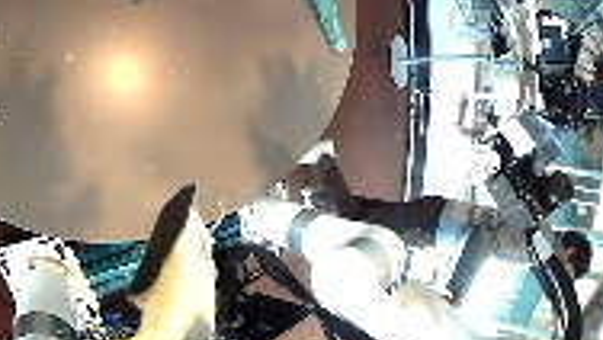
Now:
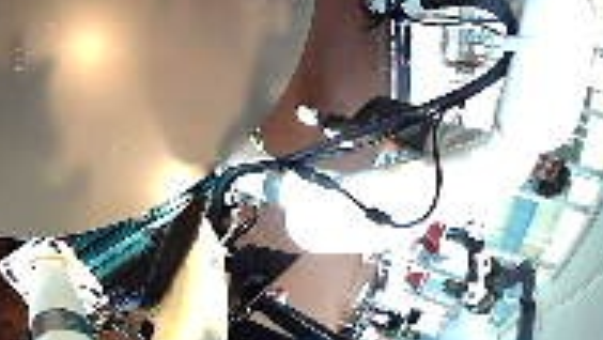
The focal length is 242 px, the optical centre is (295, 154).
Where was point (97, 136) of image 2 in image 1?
[133, 149]
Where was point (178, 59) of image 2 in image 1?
[224, 94]
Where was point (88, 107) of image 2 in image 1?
[130, 119]
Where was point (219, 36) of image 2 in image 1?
[264, 80]
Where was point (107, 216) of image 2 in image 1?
[124, 233]
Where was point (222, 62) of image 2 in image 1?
[264, 105]
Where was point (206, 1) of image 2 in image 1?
[257, 46]
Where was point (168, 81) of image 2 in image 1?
[211, 113]
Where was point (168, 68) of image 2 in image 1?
[214, 101]
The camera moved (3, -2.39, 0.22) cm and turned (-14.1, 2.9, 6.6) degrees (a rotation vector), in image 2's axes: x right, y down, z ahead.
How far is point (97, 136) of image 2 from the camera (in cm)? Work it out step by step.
In image 1: (133, 149)
Lens distortion: too large to triangulate
Depth ~ 25.7 cm
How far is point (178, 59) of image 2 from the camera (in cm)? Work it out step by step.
In image 1: (224, 94)
Lens distortion: too large to triangulate
Depth ~ 32.1 cm
